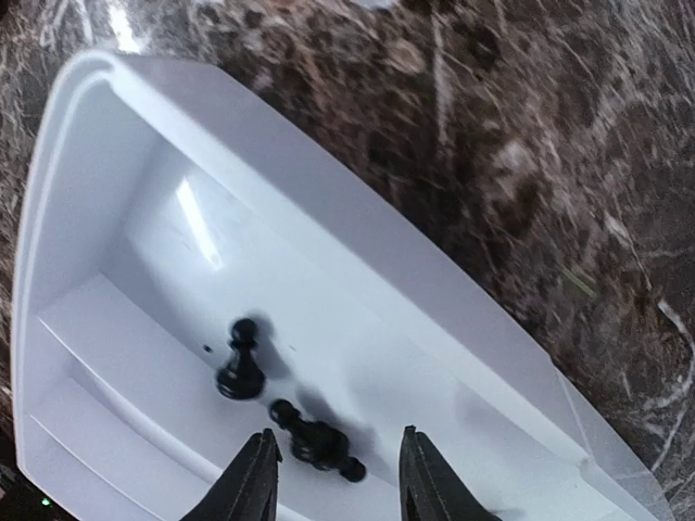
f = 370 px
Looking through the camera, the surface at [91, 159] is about 6.9 centimeters away.
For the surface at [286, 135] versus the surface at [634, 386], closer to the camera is the surface at [286, 135].
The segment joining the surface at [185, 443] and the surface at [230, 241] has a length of 6.1 centimeters.
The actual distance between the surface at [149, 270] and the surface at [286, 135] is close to 6.7 centimeters.
